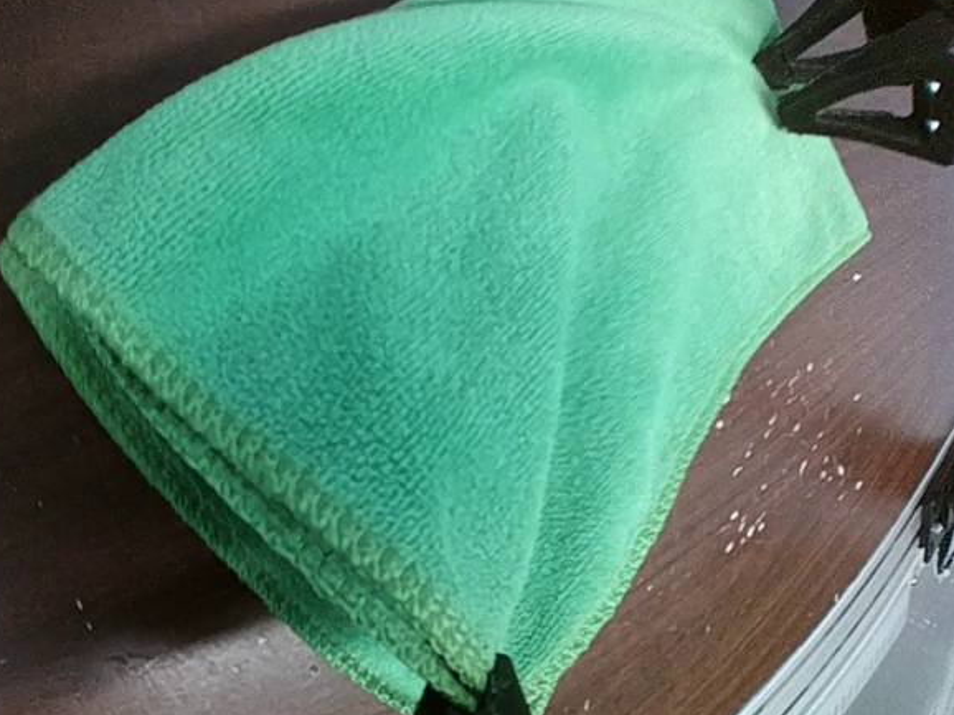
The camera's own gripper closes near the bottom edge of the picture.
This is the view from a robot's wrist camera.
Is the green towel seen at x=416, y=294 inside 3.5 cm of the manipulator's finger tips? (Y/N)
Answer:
N.
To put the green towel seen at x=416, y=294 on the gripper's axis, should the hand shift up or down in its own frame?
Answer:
Up.
